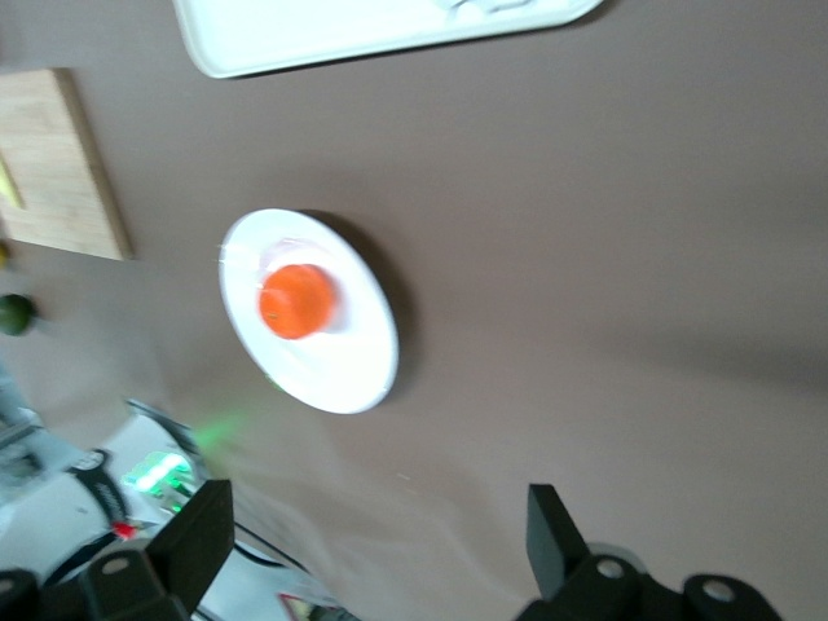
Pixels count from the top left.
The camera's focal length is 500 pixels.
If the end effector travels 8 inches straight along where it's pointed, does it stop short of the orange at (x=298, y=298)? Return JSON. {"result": true}
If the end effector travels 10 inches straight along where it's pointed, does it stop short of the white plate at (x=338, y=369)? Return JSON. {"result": true}
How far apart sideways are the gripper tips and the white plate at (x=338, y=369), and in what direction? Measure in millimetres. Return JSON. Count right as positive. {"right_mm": -69}
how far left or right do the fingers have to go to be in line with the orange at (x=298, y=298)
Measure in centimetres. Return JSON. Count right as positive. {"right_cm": -9.6}
